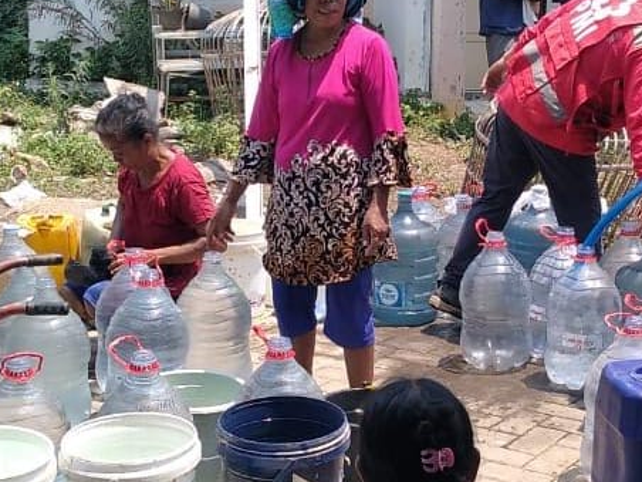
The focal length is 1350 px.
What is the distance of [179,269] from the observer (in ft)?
18.3

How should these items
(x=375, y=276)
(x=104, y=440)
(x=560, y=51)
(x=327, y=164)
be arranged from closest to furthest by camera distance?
(x=104, y=440) → (x=327, y=164) → (x=560, y=51) → (x=375, y=276)

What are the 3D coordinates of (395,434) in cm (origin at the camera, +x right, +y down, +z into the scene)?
(13, 34, 236)

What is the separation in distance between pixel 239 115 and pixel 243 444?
709 centimetres

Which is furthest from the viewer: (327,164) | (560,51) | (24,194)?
(24,194)

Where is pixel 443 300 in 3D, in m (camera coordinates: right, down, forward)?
(0.60, 0.29, 6.53)

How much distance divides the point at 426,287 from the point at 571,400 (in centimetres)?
130

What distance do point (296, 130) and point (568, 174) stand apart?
171cm

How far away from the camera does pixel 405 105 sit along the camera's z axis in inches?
423

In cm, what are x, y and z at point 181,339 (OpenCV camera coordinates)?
(-53, 37, 515)

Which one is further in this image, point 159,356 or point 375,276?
point 375,276

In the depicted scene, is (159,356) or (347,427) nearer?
(347,427)

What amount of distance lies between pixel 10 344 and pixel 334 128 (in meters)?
1.77

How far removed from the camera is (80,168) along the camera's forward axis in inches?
372

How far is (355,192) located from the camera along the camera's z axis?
465cm

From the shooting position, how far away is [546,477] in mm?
4802

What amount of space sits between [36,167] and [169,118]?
163 centimetres

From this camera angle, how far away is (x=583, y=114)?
226 inches

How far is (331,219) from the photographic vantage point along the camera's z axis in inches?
183

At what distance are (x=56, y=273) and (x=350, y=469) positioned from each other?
2459 mm

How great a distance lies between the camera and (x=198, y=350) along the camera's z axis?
5569 mm

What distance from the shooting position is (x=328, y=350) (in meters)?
6.28

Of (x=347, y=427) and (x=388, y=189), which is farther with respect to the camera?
(x=388, y=189)
